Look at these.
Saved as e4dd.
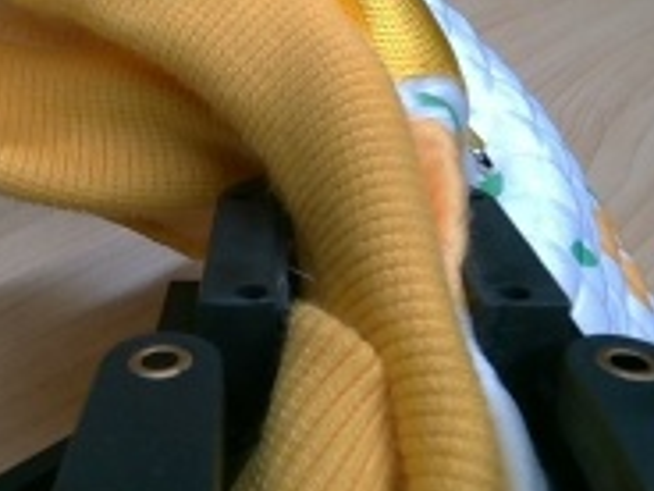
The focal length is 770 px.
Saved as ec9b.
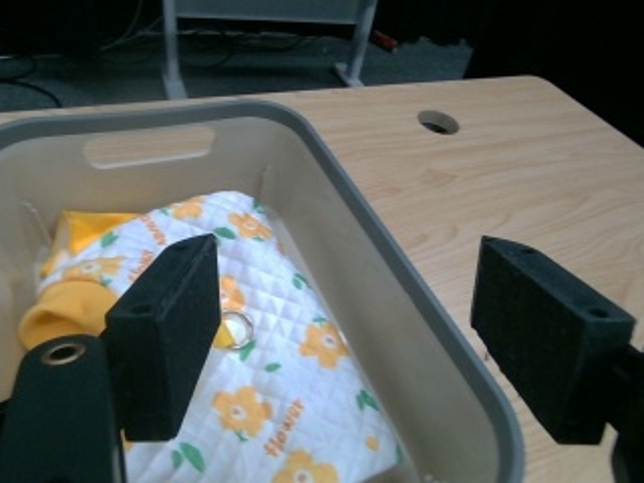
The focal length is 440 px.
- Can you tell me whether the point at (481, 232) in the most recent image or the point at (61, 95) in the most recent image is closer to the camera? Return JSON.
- {"value": "point at (481, 232) in the most recent image"}
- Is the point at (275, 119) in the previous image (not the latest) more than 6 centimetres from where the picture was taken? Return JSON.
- {"value": true}
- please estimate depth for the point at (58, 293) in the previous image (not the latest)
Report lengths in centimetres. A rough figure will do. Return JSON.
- {"value_cm": 23}
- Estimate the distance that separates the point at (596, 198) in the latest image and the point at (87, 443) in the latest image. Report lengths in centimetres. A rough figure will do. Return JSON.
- {"value_cm": 51}
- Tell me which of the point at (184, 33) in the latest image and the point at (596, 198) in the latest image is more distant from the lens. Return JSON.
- {"value": "point at (184, 33) in the latest image"}
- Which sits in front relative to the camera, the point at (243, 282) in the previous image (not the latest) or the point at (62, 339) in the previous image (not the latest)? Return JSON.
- {"value": "point at (243, 282) in the previous image (not the latest)"}
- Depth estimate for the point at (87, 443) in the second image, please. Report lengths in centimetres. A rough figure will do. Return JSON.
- {"value_cm": 5}
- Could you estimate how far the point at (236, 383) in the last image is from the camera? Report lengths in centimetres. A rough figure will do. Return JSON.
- {"value_cm": 23}
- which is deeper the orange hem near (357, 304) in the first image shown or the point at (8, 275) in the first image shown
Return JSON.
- {"value": "point at (8, 275) in the first image shown"}
